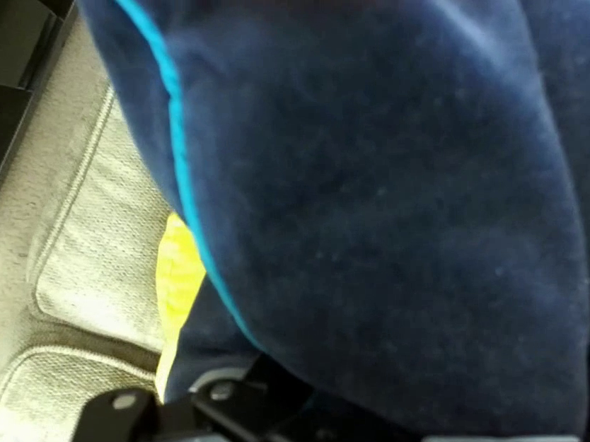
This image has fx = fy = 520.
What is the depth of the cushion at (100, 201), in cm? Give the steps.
Physical size ≈ 20.7 cm
Edge pixels: (93, 332), (106, 94)
Size in the image = sqrt((106 - 93)^2 + (332 - 94)^2) = 238 px
Depth = focal length * physical size / size in the image = 520 * 20.7 / 238 = 45.2 cm
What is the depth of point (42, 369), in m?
0.439
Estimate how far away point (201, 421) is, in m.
0.101
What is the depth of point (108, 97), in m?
0.444
